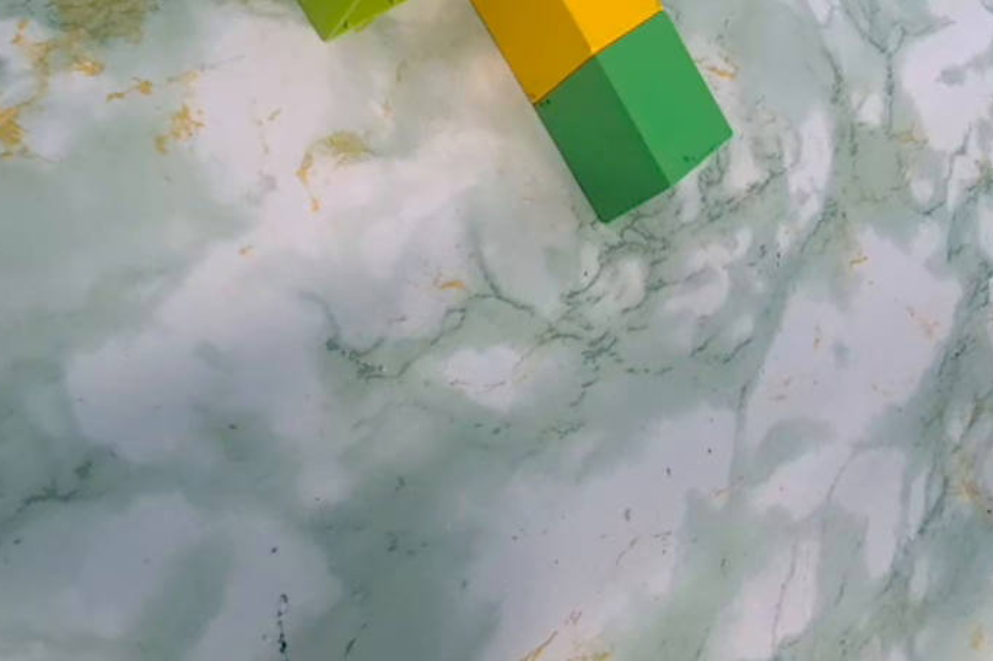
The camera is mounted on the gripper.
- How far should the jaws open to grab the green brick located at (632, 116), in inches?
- The breadth of the green brick located at (632, 116) is about 1.7 inches.
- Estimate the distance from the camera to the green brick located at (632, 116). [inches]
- Seen from the camera, the green brick located at (632, 116) lies at a depth of 10.2 inches.
